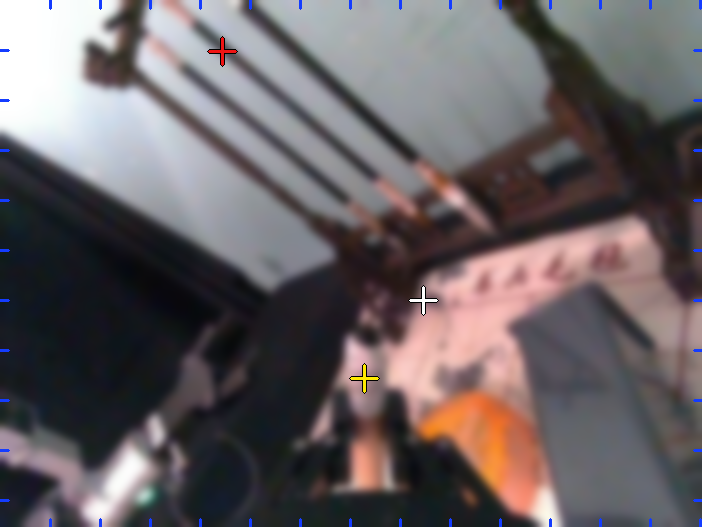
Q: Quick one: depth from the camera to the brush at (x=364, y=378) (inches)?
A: about 5.8 inches
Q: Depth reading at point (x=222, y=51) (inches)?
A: about 10.5 inches
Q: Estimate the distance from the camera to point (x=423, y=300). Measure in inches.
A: about 17.0 inches
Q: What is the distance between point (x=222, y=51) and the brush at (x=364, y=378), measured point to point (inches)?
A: about 8.8 inches
